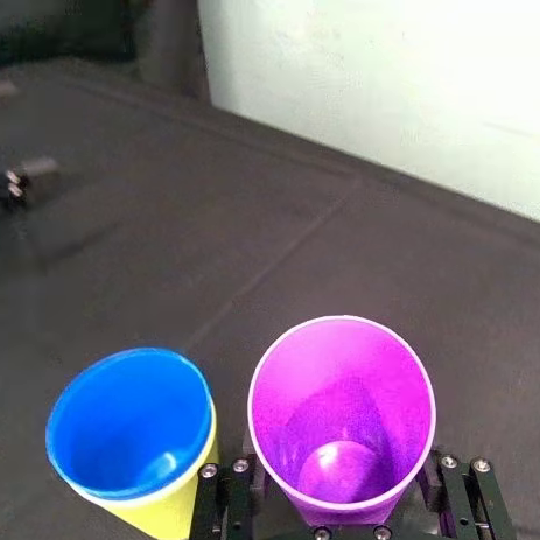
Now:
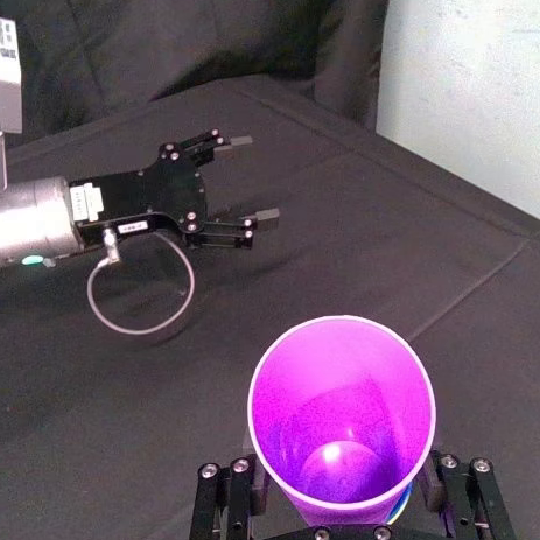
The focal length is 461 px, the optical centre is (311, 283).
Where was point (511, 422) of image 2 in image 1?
hidden
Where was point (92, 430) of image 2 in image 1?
out of view
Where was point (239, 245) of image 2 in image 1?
[4, 206]
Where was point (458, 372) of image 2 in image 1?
[298, 316]
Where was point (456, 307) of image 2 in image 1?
[292, 252]
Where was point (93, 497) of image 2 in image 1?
out of view
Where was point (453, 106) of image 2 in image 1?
[286, 79]
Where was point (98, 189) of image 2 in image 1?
out of view
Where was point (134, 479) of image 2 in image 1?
out of view
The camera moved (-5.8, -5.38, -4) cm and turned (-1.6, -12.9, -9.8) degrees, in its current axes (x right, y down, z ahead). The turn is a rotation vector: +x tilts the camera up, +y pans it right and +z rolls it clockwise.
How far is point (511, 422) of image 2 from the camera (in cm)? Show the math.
Match in image 1: hidden, so can't triangulate
Depth ≈ 34.6 cm
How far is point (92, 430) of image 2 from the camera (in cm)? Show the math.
Match in image 1: out of view, so can't triangulate
Depth ≈ 35.3 cm
